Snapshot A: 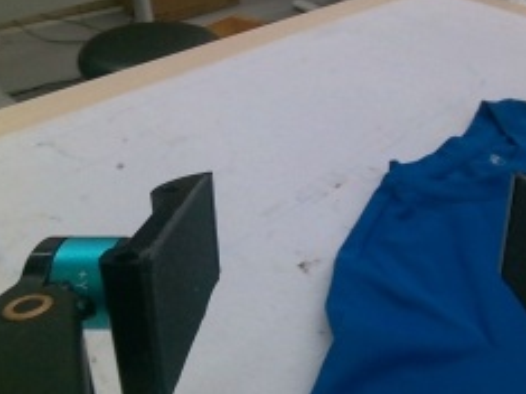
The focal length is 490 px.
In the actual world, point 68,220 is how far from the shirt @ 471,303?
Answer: approx. 237mm
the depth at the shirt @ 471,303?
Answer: approx. 242mm
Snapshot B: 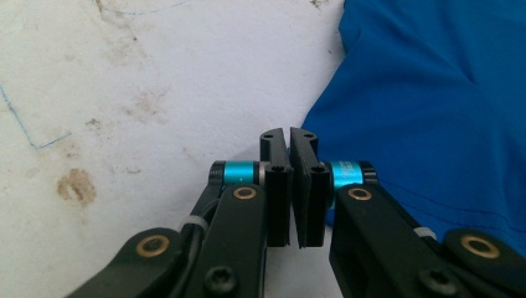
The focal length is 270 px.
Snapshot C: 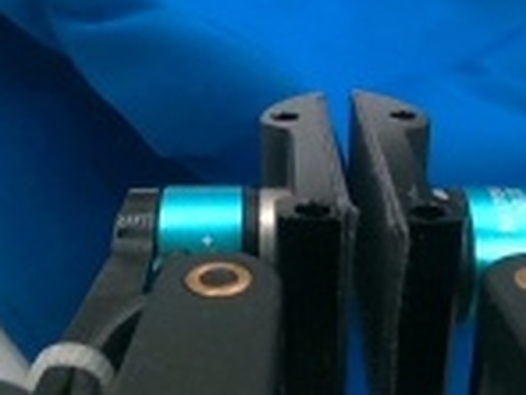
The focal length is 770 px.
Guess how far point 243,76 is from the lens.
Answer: approx. 164mm
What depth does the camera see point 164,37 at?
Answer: approx. 156mm
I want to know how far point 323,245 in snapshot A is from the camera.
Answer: approx. 282mm
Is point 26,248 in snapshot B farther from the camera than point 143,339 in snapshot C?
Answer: yes
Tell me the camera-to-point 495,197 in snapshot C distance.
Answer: approx. 88mm
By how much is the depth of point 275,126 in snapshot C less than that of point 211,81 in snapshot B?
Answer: 33mm
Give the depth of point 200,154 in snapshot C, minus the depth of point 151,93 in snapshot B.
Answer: 39mm
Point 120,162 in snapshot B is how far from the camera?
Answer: approx. 109mm
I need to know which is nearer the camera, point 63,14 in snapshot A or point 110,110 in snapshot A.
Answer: point 110,110 in snapshot A
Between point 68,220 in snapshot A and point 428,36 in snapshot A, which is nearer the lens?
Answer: point 68,220 in snapshot A
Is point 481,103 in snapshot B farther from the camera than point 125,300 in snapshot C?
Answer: yes
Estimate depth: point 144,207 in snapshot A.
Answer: approx. 314mm
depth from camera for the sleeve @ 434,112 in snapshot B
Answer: approx. 129mm
